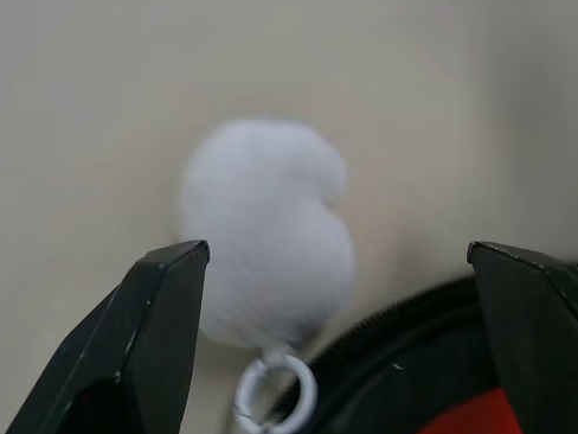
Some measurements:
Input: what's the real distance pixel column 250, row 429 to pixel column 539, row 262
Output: Around 9.0 centimeters, point to point.
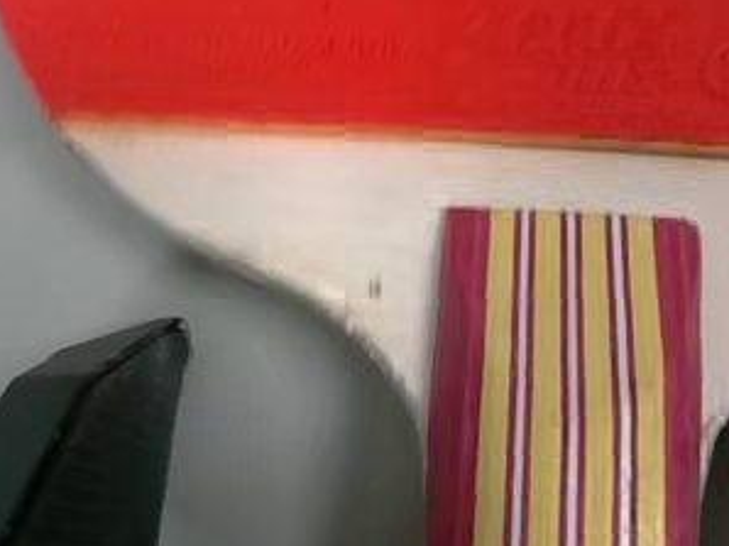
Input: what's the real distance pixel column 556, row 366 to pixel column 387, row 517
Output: Around 3.2 centimeters, point to point.
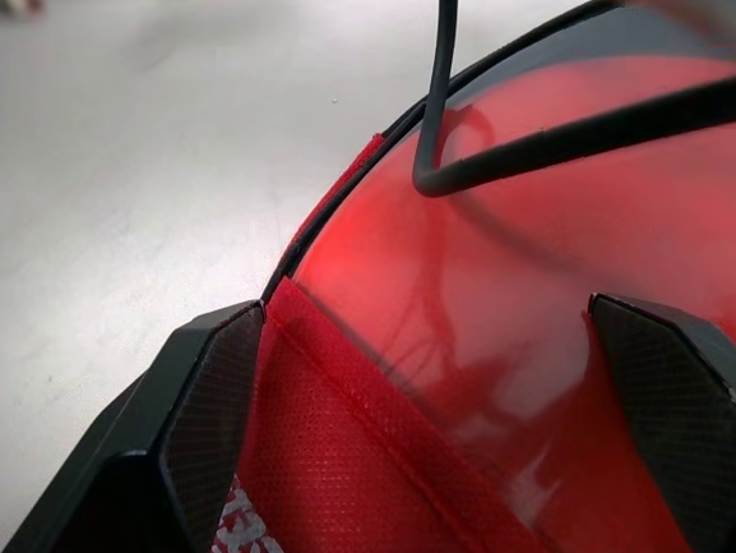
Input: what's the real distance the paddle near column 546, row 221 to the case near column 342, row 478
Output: Around 6.8 centimeters, point to point.
